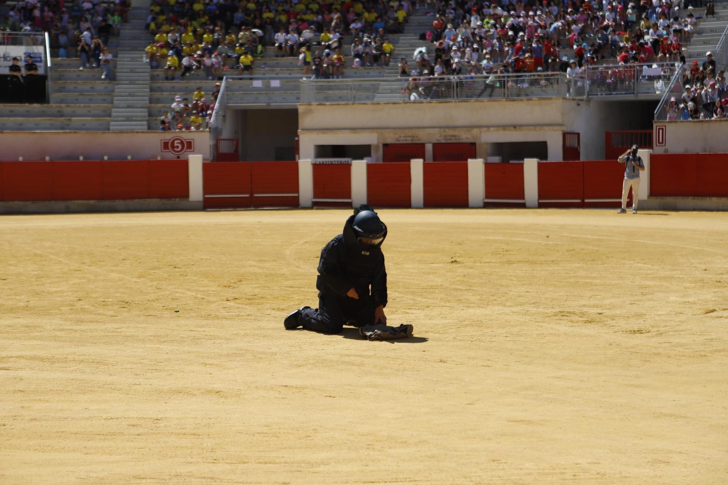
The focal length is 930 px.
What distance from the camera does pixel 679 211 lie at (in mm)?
27375

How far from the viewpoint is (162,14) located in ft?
131

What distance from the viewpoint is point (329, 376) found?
24.7ft

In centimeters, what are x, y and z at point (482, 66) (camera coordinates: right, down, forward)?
(441, -655, 3459)

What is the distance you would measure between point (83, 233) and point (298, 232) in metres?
5.37

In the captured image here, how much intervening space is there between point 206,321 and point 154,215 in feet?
65.5

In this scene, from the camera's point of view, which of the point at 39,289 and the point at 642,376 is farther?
the point at 39,289

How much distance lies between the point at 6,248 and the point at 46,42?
64.3ft

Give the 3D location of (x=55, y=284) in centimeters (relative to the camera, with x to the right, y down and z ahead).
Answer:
(-457, 62, 1375)

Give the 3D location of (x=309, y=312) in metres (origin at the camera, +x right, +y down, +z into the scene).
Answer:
(-0.58, 0.74, 9.83)

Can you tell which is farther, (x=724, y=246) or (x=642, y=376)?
(x=724, y=246)

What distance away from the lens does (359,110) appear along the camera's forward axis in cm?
3444

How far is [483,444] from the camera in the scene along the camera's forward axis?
5.54 metres

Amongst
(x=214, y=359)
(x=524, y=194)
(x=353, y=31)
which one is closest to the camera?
(x=214, y=359)

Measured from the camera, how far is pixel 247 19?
39.0 m

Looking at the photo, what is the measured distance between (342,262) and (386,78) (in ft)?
87.6

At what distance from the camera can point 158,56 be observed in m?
37.8

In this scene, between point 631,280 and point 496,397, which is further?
point 631,280

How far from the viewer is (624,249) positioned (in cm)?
1742

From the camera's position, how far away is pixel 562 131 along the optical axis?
3219 centimetres

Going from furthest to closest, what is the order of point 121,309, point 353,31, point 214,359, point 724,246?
point 353,31
point 724,246
point 121,309
point 214,359

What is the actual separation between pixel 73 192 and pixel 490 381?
1064 inches

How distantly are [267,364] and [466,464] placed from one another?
3.21 metres
